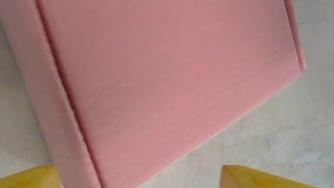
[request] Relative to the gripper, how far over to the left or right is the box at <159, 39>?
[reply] 0.9 cm to the right
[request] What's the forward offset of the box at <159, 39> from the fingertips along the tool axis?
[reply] 6.1 cm
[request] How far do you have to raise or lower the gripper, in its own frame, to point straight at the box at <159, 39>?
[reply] 1.7 cm up
